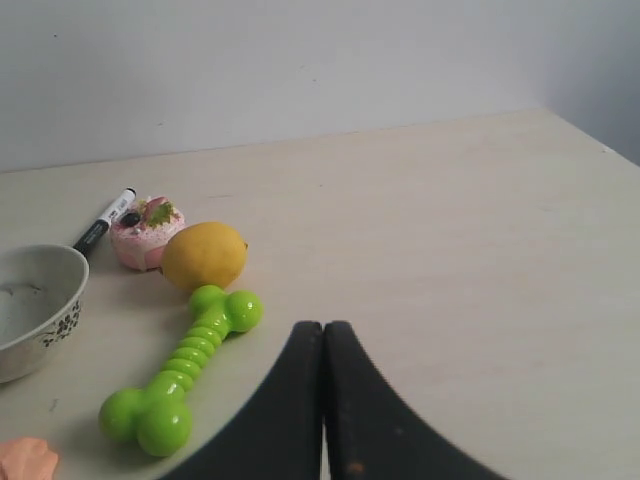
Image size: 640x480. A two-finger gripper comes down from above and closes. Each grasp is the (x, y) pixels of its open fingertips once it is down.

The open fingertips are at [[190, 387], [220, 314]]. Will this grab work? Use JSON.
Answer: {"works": false, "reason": "too_narrow"}

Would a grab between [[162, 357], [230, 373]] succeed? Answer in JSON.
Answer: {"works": true}

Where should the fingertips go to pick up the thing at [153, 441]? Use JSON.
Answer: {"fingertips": [[146, 365], [234, 383]]}

